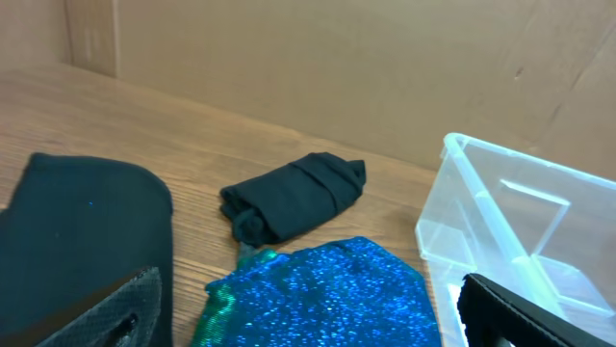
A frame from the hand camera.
| the point at column 568, row 226 z-depth | 40.4 cm |
| lens-to-point at column 391, row 120 distance | 59.9 cm |
| greater camera distance (the point at column 82, row 110, the point at column 242, row 27) | the point at column 242, row 27 |
| camera depth of the point at column 359, row 326 | 20.3 cm |
